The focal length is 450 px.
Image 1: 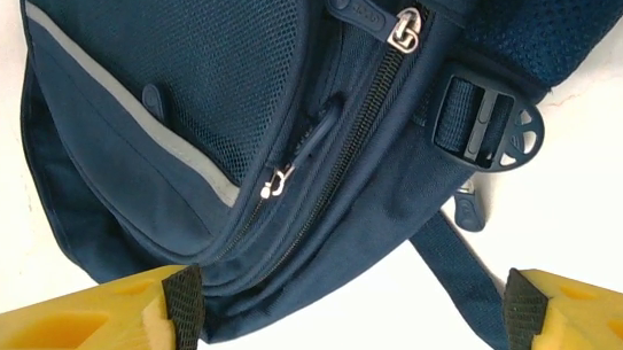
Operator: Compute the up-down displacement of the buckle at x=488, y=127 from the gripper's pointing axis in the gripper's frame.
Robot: Up 0.5 cm.
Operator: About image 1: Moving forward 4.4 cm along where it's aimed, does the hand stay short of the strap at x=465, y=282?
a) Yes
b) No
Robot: a
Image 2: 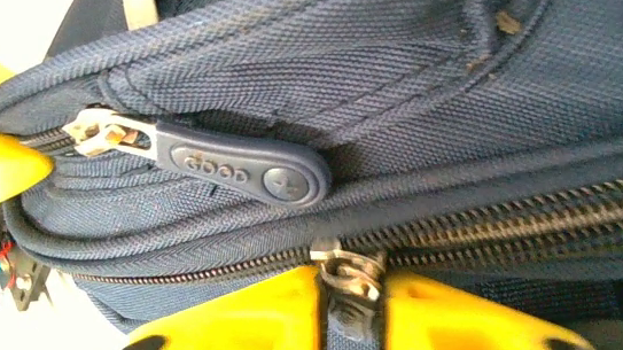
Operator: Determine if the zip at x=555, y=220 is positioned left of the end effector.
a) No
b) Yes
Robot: a
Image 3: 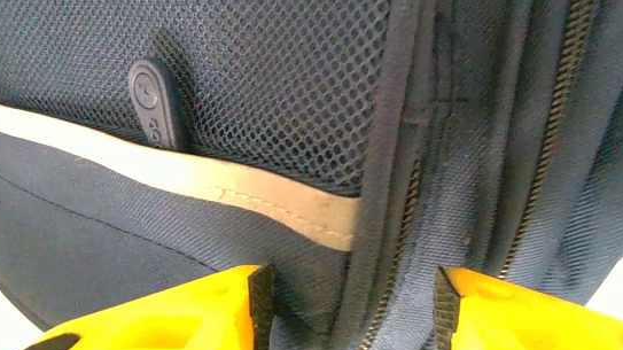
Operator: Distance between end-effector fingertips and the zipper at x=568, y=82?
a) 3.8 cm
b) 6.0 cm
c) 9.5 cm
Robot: b
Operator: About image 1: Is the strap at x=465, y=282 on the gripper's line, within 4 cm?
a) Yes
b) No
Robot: b
